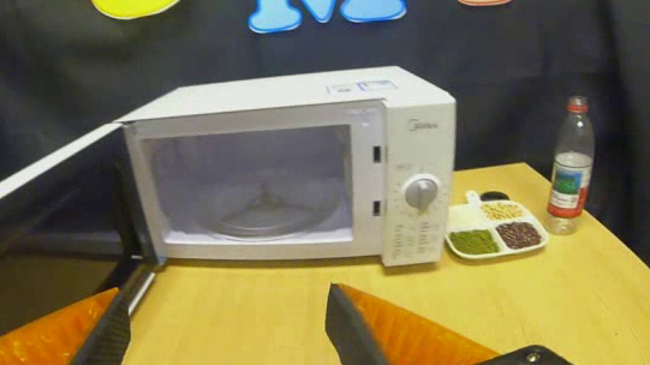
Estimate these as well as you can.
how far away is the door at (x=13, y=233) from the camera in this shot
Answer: 232 millimetres
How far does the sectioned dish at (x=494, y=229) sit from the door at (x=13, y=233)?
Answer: 569 millimetres
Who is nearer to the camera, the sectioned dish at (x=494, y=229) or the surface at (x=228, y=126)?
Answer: The surface at (x=228, y=126)
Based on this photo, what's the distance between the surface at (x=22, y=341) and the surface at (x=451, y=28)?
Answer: 900 millimetres
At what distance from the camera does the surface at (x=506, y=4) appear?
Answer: 752 millimetres
